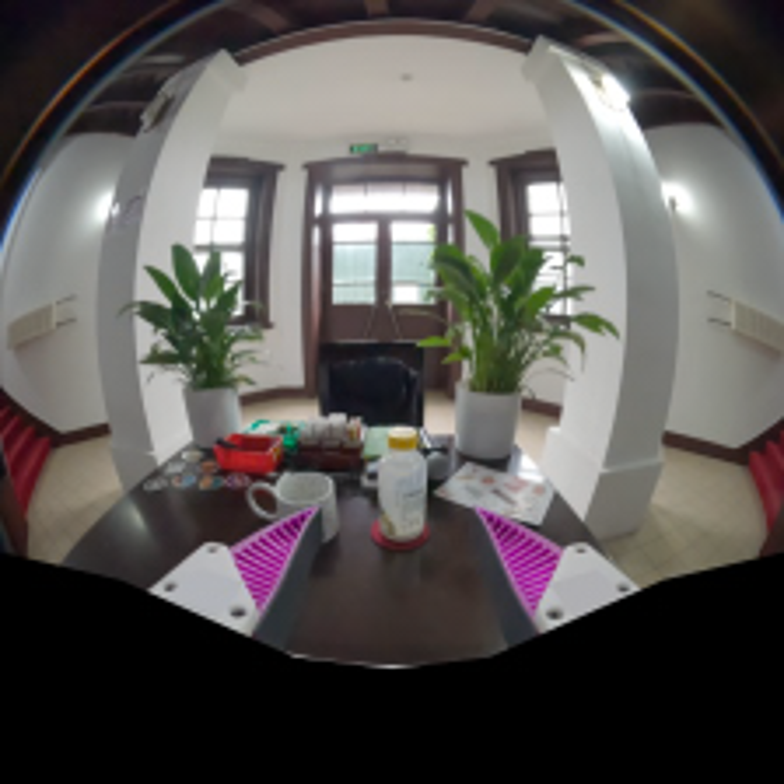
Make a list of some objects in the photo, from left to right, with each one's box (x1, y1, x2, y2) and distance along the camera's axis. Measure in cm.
green potted plant: [119, 245, 262, 448]; 59.4 cm
round sticker: [172, 472, 196, 490]; 52.3 cm
red plastic basket: [214, 434, 284, 472]; 66.6 cm
round sticker: [224, 472, 252, 490]; 55.8 cm
white mug: [245, 472, 340, 542]; 45.9 cm
black office chair: [318, 357, 424, 427]; 112.4 cm
white plastic bottle: [378, 427, 427, 542]; 38.5 cm
green potted plant: [420, 210, 620, 458]; 63.9 cm
paper sheet: [434, 455, 553, 525]; 51.6 cm

